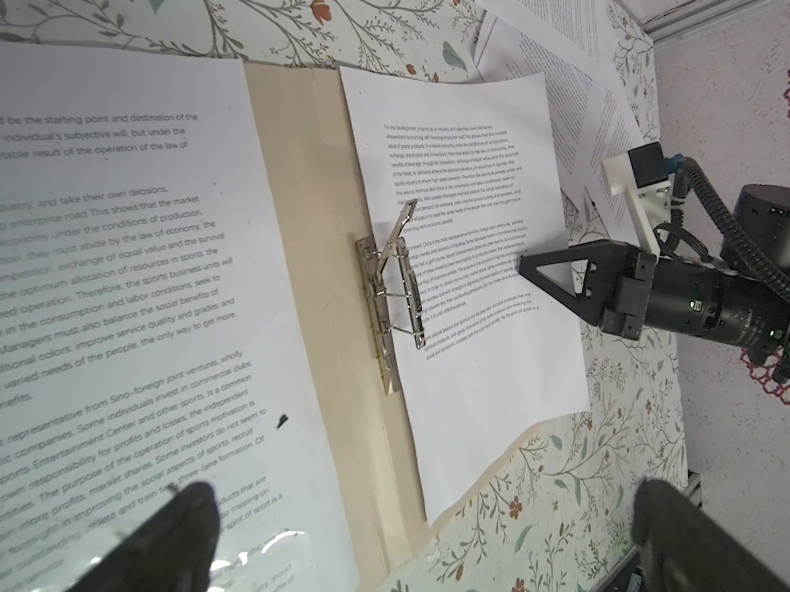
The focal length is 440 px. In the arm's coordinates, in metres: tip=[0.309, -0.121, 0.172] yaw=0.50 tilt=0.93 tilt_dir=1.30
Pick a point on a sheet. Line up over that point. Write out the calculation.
Sheet: at (72, 362)
Where the gripper would land: (187, 406)
Error right in the picture ≈ -0.046 m
Error up in the picture ≈ 0.022 m
Picture right, in the arm's axes = (cos(yaw), sin(yaw)) = (cos(0.50), sin(0.50)) = (0.878, 0.479)
Picture up, in the arm's axes = (-sin(yaw), cos(yaw)) = (-0.479, 0.878)
Move = error right × picture right + error up × picture up = -0.046 × (0.878, 0.479) + 0.022 × (-0.479, 0.878) = (-0.051, -0.003) m
New position = tip + move = (0.309, -0.121) + (-0.051, -0.003) = (0.258, -0.124) m
Length of the move = √((-0.051)² + (-0.003)²) = 0.051 m
Lined up before moving (within 0.02 m)? 0.051 ≥ 0.02, so no
